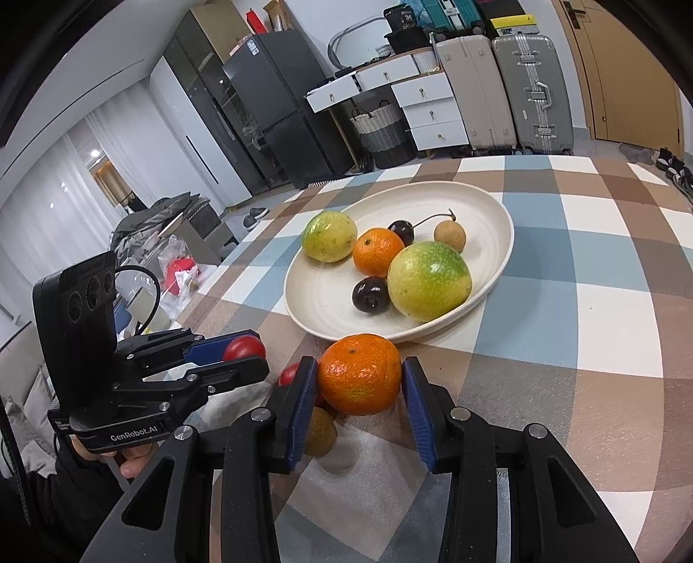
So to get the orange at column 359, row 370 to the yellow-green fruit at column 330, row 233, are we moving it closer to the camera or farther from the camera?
farther
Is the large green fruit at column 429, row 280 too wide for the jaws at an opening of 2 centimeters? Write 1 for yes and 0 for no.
1
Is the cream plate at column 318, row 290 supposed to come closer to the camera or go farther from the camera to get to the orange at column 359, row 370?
closer
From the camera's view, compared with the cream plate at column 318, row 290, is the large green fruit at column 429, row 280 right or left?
right
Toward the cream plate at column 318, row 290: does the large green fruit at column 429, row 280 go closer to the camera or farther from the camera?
farther
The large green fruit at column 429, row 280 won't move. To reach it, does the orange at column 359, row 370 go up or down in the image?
up
